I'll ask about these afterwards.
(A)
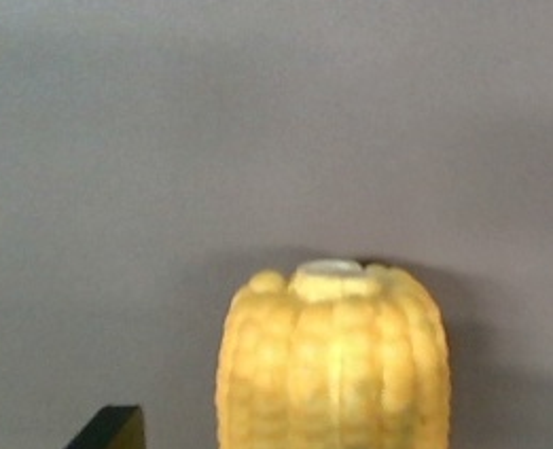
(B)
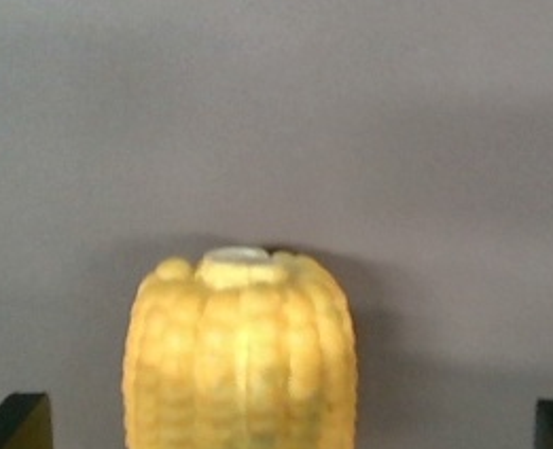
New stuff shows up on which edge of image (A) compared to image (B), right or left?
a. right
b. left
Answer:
b
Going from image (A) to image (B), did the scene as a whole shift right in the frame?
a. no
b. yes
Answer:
a
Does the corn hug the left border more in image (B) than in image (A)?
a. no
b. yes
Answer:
b
